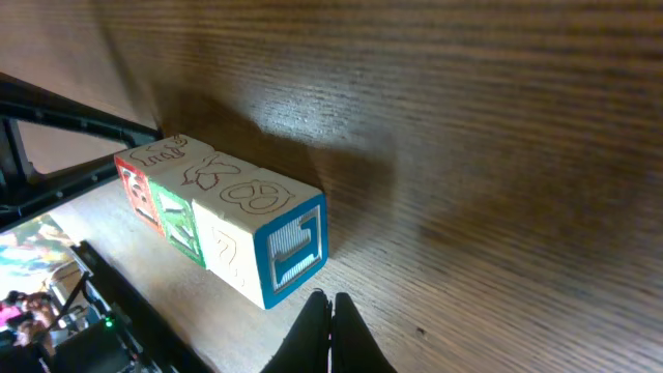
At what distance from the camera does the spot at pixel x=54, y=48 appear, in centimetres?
Around 23.5 centimetres.
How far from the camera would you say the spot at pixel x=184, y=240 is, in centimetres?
About 12.3 centimetres.
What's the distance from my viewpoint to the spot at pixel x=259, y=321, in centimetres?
Approximately 18.5 centimetres.
